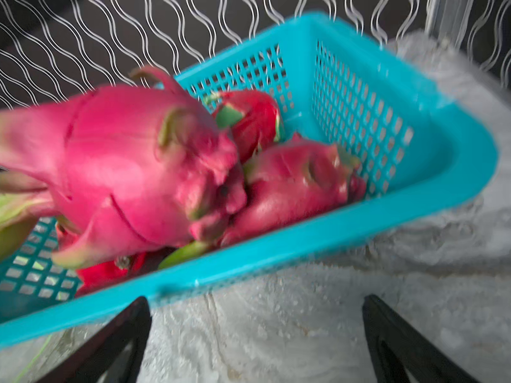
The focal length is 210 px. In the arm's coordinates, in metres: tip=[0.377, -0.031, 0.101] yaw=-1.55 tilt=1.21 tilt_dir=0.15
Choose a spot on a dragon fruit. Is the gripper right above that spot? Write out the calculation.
Dragon fruit: at (121, 158)
Spot straight below the gripper: (301, 345)
Gap right in the image ≈ -0.050 m
Gap up in the image ≈ 0.050 m
Image right, in the arm's axes = (cos(yaw), sin(yaw)) = (cos(-1.55), sin(-1.55)) = (0.021, -1.000)
Image up, in the arm's axes = (-sin(yaw), cos(yaw)) = (1.000, 0.021)
Move = gap right × image right + gap up × image up = -0.050 × (0.021, -1.000) + 0.050 × (1.000, 0.021) = (0.049, 0.051) m
Target = tip + move = (0.377, -0.031) + (0.049, 0.051) = (0.426, 0.020) m
Distance to move = √(0.049² + 0.051²) = 0.071 m
Lined up (within 0.02 m)? 0.071 ≥ 0.02, so no
